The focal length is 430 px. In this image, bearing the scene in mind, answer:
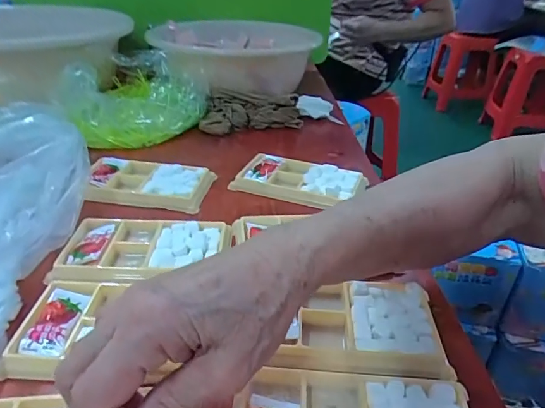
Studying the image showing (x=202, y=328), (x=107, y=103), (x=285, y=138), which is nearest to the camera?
(x=202, y=328)

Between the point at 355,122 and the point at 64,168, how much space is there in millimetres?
821

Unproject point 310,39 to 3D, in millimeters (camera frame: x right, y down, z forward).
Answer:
(67, -294, 766)

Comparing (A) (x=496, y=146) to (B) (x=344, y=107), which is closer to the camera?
(A) (x=496, y=146)

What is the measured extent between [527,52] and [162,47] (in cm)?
226.6

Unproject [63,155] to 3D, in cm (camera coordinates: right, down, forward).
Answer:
(-19.9, -4.7, 41.0)

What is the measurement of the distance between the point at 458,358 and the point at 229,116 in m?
0.42

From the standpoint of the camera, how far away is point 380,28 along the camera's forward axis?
3.979 ft

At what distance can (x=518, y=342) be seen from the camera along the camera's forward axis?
66.7cm

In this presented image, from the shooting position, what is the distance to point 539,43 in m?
2.31

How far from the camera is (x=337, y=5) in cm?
124.9

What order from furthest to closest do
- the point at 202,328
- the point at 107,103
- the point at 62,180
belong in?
the point at 107,103, the point at 62,180, the point at 202,328

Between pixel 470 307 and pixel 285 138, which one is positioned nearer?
pixel 285 138

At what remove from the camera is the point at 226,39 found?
0.81 m

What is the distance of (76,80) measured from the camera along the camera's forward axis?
0.52 m

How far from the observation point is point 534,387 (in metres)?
0.68

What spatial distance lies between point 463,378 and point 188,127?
1.452ft

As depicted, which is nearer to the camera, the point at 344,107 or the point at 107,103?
the point at 107,103

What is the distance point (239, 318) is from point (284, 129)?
17.75 inches

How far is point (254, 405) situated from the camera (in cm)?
23.7

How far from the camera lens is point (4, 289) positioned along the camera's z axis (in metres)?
0.29

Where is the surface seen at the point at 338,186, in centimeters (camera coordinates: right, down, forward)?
(6.8, -1.8, 44.4)

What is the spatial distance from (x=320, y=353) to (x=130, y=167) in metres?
0.32
